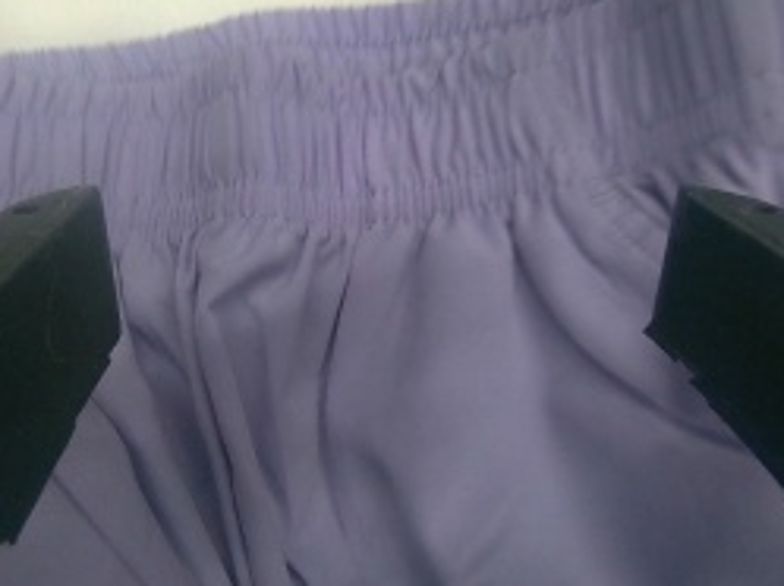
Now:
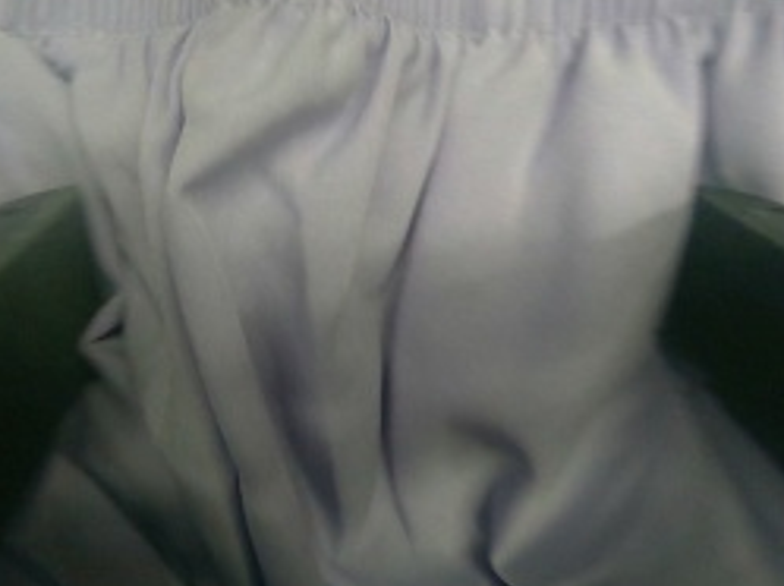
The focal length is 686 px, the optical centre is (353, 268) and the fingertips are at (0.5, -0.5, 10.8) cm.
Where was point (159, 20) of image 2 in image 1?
[176, 224]
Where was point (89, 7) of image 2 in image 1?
[130, 216]
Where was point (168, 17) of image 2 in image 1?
[182, 223]
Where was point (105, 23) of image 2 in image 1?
[139, 225]
